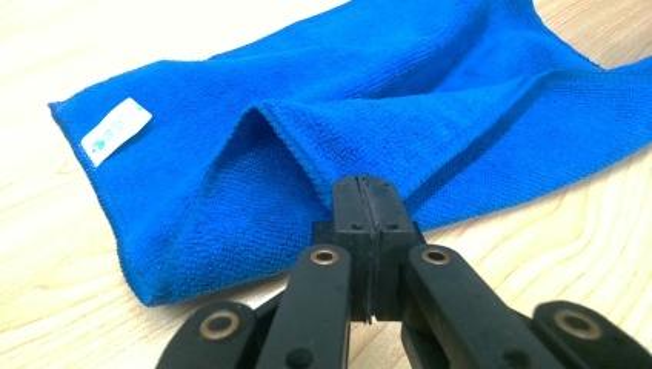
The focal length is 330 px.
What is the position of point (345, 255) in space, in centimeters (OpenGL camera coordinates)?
(0.4, -1.6, -7.3)

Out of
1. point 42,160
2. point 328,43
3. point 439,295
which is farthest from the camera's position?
point 328,43

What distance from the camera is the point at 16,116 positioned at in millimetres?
178

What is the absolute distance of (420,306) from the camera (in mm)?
67

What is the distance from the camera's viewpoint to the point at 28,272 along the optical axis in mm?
135

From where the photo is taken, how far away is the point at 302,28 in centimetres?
22.3

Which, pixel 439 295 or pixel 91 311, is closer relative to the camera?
pixel 439 295

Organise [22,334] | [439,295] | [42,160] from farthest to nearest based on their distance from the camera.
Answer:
[42,160], [22,334], [439,295]

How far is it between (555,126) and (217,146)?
17.4cm

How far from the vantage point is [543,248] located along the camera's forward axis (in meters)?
0.149

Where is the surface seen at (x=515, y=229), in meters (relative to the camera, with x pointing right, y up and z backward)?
(0.087, -0.021, -0.153)

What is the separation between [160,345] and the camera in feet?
0.404

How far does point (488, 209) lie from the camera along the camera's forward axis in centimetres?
15.0

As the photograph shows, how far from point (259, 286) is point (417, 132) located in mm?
93

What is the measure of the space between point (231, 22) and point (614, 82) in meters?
0.236

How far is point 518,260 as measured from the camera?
0.476ft

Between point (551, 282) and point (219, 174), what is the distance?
0.145m

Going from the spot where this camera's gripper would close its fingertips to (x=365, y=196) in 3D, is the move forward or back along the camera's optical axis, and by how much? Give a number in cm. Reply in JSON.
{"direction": "back", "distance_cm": 1.8}

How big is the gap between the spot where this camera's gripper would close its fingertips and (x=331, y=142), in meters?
0.027

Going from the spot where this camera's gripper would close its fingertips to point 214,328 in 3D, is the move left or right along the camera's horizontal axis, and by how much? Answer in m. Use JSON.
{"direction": "left", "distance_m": 0.029}

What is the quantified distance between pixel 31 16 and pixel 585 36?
1.261 ft

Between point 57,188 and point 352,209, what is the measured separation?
0.150 m

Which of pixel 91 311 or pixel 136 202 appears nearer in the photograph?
pixel 91 311

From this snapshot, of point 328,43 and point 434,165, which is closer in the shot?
point 434,165

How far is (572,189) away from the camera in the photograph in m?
0.166

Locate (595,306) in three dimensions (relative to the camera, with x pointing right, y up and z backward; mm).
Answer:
(111, -50, -136)

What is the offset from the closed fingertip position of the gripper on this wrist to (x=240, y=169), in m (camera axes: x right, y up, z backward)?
(-0.044, 0.013, -0.020)
